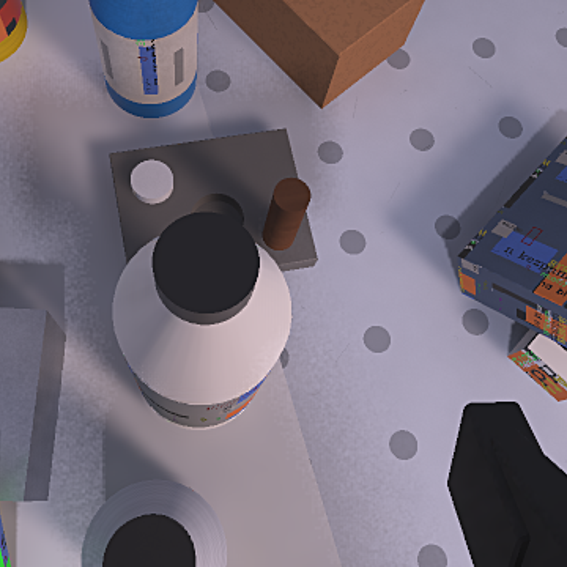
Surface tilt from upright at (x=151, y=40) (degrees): 0
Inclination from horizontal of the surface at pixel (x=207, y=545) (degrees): 58
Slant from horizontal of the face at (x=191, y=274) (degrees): 0
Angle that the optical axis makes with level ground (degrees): 71
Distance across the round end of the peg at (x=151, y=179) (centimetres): 2.2
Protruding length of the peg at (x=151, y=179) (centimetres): 0.6
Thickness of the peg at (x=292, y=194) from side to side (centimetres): 1.7
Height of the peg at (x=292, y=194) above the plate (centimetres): 5.2
